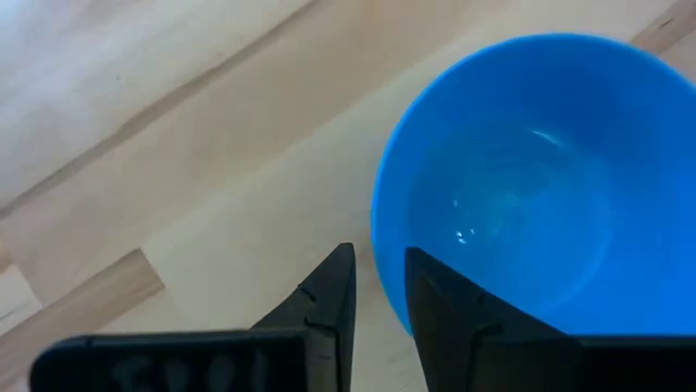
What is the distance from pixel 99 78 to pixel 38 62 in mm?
29

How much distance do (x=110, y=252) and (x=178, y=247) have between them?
0.032 meters

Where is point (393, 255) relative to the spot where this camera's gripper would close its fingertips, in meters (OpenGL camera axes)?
(0.006, -0.002, -0.028)

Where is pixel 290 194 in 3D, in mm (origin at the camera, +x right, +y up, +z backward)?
(-27, 3, -160)

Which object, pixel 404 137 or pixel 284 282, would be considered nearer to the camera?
pixel 404 137

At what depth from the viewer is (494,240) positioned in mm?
158

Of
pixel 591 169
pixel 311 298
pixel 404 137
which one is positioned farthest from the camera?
pixel 591 169

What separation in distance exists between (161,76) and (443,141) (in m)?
0.131

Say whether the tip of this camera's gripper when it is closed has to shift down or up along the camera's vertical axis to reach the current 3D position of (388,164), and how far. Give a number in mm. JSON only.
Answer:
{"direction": "up", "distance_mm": 32}

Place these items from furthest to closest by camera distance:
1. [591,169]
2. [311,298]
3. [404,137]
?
[591,169], [404,137], [311,298]

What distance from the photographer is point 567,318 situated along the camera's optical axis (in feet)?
0.492

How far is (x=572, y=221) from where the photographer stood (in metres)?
0.156

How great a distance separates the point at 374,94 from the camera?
0.526 feet

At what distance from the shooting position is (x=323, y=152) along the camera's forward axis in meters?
0.160

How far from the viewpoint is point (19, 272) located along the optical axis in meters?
0.161

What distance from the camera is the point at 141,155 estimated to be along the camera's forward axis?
161 mm

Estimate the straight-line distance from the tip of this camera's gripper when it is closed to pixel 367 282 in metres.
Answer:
0.054

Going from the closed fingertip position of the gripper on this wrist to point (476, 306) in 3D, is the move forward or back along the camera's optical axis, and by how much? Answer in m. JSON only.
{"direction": "back", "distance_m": 0.041}

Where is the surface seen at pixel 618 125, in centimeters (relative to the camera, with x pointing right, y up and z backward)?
(10.6, 3.0, -13.9)

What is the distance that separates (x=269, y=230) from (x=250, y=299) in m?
0.033

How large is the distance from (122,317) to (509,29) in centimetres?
22.1

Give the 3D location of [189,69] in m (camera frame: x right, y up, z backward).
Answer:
(-0.074, 0.060, -0.161)

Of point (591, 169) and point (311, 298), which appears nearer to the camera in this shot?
point (311, 298)

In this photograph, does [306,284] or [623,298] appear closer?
[306,284]

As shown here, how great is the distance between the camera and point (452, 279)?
0.081 m

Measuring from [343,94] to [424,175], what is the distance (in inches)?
2.06

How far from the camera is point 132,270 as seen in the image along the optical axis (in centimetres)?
16.1
